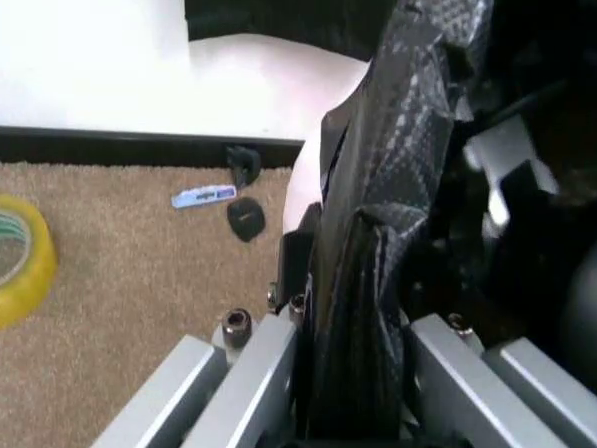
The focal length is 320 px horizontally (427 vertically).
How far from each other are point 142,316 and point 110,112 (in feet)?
0.743

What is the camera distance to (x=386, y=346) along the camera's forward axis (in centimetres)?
7.4

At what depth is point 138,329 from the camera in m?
0.429

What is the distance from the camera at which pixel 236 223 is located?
548 millimetres

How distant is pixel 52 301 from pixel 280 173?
1.245 ft

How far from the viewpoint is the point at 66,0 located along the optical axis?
36.2 centimetres

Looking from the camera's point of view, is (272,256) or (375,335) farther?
(272,256)

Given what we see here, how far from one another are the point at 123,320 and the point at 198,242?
0.444 feet

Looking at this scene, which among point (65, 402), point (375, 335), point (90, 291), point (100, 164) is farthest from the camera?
point (100, 164)

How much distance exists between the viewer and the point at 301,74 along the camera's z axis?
51.1 cm

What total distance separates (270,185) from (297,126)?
9.4cm

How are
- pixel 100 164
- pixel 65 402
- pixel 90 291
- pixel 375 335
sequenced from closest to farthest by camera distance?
pixel 375 335
pixel 65 402
pixel 90 291
pixel 100 164

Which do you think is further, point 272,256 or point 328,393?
point 272,256

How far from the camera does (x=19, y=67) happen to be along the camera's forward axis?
39.3cm

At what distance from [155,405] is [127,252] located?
0.464m

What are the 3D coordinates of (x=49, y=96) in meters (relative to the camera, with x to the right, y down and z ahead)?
(-0.333, -0.128, 0.427)

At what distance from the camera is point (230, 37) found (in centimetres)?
44.4

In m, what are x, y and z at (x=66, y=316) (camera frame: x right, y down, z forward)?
(-0.298, 0.089, 0.410)

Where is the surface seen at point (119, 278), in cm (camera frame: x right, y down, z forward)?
(-25.2, 5.8, 45.2)

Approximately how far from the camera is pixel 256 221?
55.9 centimetres

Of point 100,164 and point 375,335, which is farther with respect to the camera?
point 100,164

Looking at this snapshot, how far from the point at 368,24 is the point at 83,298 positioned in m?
0.472

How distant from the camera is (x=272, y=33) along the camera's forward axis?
0.430 meters
